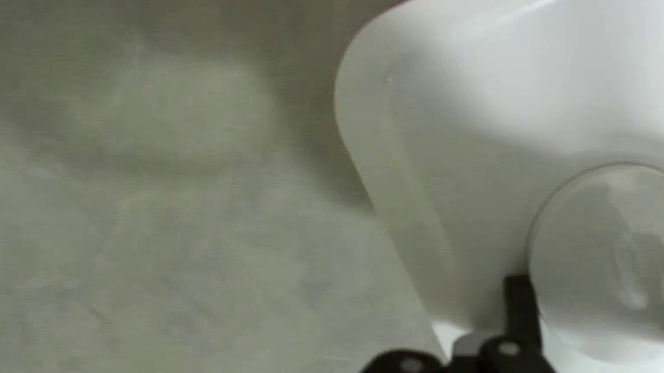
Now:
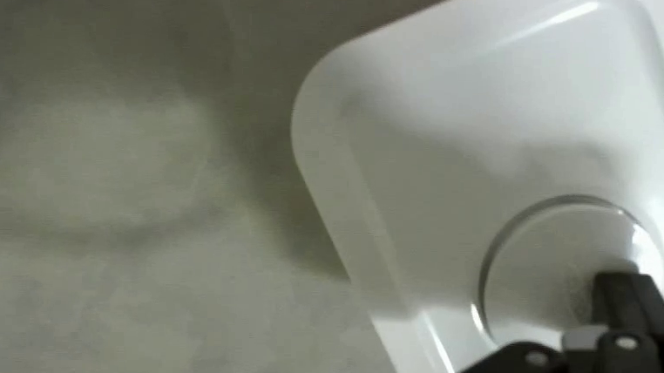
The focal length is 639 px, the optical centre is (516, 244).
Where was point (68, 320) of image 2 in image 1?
[199, 244]
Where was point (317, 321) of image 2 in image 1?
hidden
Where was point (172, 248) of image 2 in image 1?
[283, 181]
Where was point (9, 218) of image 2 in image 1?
[150, 154]
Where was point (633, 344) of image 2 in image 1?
on the gripper
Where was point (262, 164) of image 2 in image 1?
hidden
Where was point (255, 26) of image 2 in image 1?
out of view
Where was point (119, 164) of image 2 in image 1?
[238, 106]
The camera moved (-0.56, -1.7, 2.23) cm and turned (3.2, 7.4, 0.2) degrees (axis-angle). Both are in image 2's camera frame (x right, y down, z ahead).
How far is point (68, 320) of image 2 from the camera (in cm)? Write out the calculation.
Same point in image 1: (199, 244)
Lens distortion: small
Corrected for the turn = (199, 244) rotated by (-3.2, -7.4, -0.2) degrees = (88, 283)
Shift in y = 283 - 320 = -37 px
Pixels from centre = 283 - 244 = 39 px
Depth = (focal length * move down - pixels from centre * move ahead) / shift = (639 * (-1.7) - 39 * 2.23) / (-37) = (-1086.3 - 86.97) / (-37) = -1173.27 / (-37) = 31.7 cm
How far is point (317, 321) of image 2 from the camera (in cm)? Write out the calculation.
Same point in image 1: hidden, so can't triangulate
Depth by eye: about 33.5 cm
